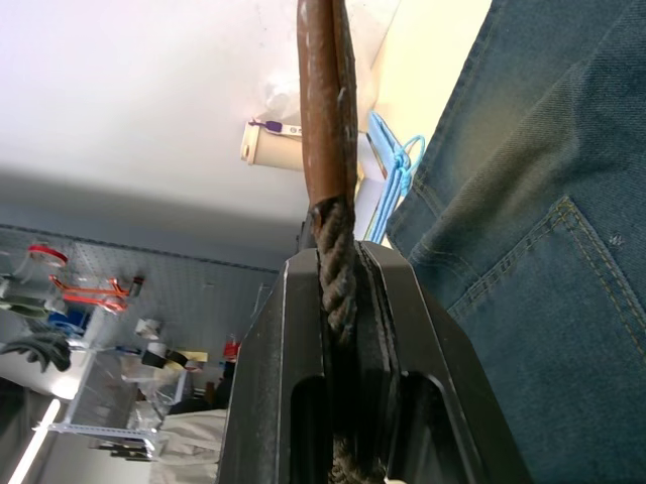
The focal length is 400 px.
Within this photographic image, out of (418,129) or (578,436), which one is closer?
(578,436)

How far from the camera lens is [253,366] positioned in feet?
0.197

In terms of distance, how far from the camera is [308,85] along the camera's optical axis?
0.214 ft

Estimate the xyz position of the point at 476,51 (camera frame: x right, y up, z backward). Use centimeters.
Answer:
(13.7, 15.7, -31.3)

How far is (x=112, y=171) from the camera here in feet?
2.945

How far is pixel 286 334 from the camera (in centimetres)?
6.1

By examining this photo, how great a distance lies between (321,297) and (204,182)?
89.6cm

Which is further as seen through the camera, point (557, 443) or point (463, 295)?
point (463, 295)

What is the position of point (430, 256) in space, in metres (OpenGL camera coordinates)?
(0.089, -0.013, -0.292)

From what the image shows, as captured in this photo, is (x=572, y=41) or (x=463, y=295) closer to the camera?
(x=572, y=41)

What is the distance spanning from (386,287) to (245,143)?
0.695m

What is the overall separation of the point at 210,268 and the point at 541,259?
93.2 cm

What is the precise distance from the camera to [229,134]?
0.801 meters

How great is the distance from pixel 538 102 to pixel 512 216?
0.069 m

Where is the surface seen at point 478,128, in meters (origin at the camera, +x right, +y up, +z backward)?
(0.131, 0.088, -0.298)

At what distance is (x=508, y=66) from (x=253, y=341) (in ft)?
0.955

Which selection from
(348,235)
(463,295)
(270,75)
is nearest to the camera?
(348,235)

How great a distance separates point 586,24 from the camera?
192 mm

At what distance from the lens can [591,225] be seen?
17.3 cm

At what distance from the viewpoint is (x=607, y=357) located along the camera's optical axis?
0.157 meters

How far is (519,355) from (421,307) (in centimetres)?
17.9

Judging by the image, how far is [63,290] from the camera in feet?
3.802

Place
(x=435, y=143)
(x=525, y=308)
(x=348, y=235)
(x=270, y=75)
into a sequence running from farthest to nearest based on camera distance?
(x=270, y=75) → (x=435, y=143) → (x=525, y=308) → (x=348, y=235)
